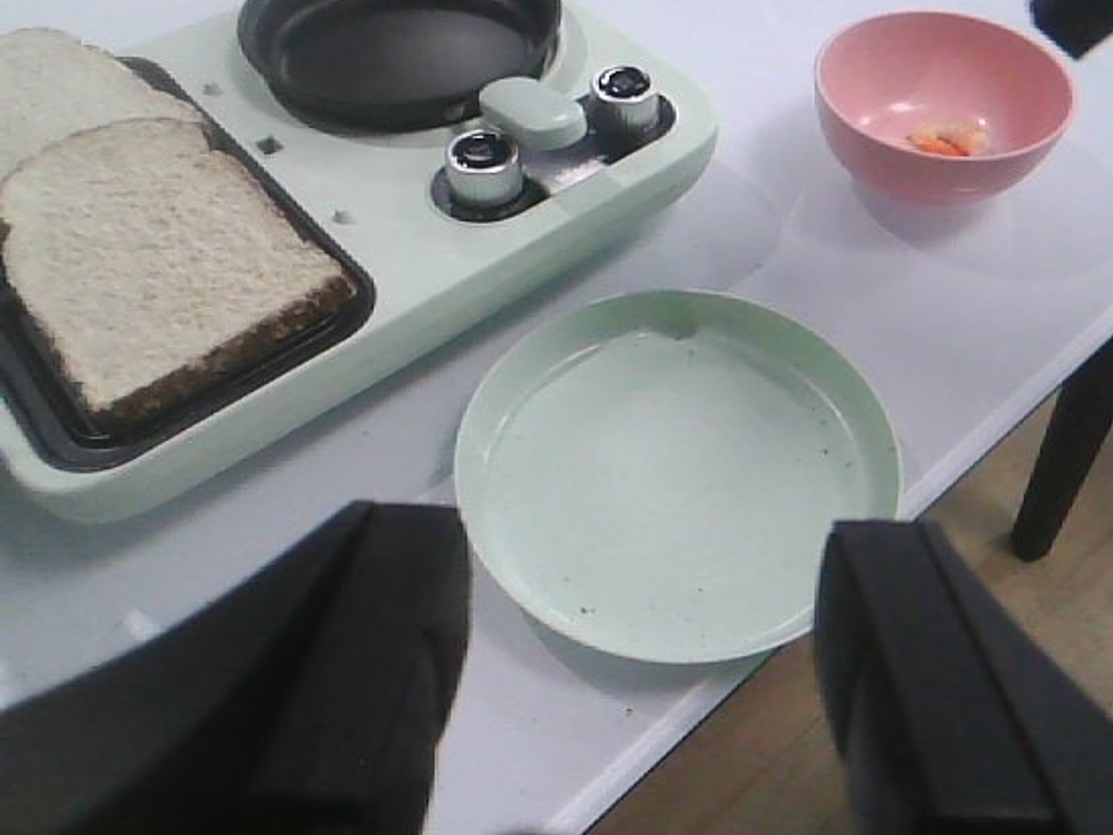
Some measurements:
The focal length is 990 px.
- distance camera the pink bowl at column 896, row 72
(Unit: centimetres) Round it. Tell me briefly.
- The pink bowl at column 896, row 72 is at a depth of 58 centimetres.
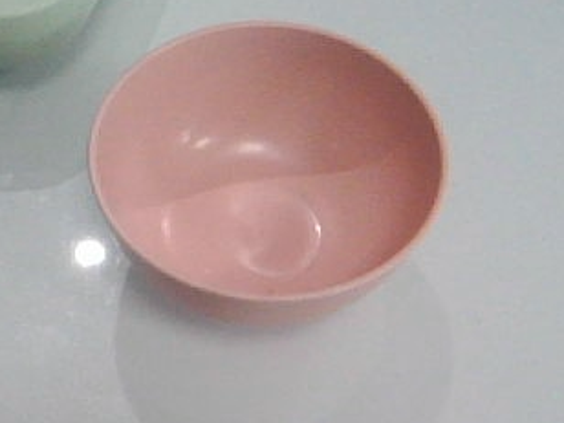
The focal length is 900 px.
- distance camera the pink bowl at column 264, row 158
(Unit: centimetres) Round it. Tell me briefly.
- The pink bowl at column 264, row 158 is at a depth of 39 centimetres.
